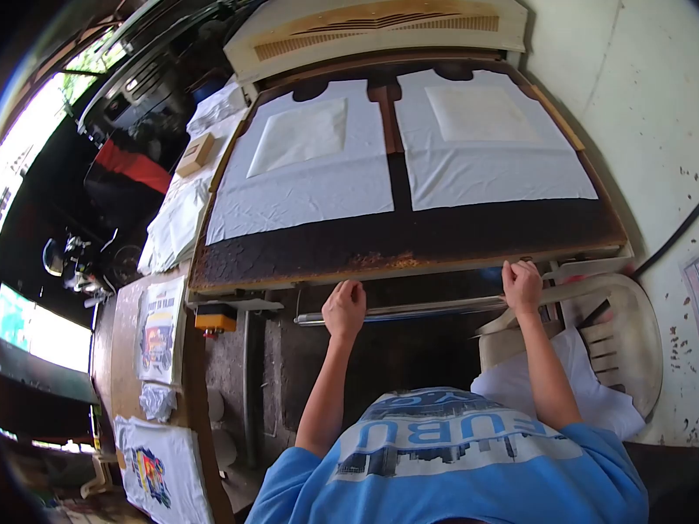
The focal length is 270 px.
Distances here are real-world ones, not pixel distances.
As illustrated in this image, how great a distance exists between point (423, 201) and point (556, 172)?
0.42 m

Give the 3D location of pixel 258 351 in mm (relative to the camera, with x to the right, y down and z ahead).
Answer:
(-581, 550, 1552)

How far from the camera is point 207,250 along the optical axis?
28.18 inches

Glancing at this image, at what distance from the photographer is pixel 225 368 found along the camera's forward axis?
5.148 ft

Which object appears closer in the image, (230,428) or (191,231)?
(191,231)

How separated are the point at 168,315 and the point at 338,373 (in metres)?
0.84

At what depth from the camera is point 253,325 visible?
159.3cm

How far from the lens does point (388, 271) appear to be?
55.5 cm

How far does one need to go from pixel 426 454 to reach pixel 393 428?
5.4 centimetres

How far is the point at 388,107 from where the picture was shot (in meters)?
0.80

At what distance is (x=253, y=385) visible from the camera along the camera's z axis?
1432 millimetres

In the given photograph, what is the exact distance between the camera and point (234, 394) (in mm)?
1479

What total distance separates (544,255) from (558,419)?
1.313 feet

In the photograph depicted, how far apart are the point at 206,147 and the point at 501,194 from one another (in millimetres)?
1589

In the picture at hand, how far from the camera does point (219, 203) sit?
782 millimetres

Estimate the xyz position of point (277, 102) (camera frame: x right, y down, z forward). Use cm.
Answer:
(-33.0, -69.2, 99.1)

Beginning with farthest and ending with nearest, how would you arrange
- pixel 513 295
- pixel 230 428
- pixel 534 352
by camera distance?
pixel 230 428
pixel 513 295
pixel 534 352

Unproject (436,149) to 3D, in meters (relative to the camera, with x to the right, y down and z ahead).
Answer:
(0.231, -0.315, 0.667)

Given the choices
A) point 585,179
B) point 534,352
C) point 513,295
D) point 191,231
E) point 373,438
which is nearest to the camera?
point 373,438

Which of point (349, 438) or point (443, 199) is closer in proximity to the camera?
point (349, 438)

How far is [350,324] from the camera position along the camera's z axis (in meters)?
0.49

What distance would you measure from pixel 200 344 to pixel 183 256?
0.37 metres

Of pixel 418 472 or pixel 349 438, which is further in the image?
pixel 349 438
